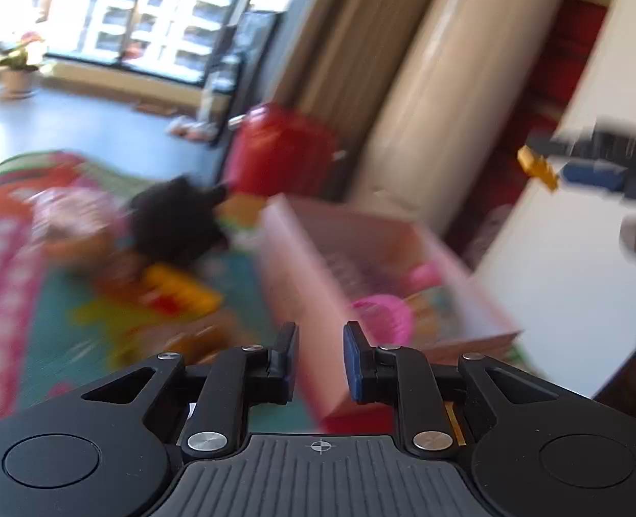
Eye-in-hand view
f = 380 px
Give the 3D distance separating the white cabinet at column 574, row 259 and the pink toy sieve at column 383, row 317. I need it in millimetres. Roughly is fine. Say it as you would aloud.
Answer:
six hundred forty-five millimetres
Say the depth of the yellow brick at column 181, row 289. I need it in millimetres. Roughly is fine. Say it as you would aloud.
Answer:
two hundred seventy-six millimetres
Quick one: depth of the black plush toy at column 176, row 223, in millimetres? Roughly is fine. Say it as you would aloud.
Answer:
two hundred seventy-three millimetres
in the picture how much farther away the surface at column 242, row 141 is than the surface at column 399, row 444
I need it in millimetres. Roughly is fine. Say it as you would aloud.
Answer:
eight hundred seventy-seven millimetres
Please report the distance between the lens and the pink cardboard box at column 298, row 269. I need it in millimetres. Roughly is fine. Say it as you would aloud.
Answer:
two hundred eighty-five millimetres
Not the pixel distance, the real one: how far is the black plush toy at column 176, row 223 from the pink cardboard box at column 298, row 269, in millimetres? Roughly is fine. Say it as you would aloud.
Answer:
ninety-nine millimetres
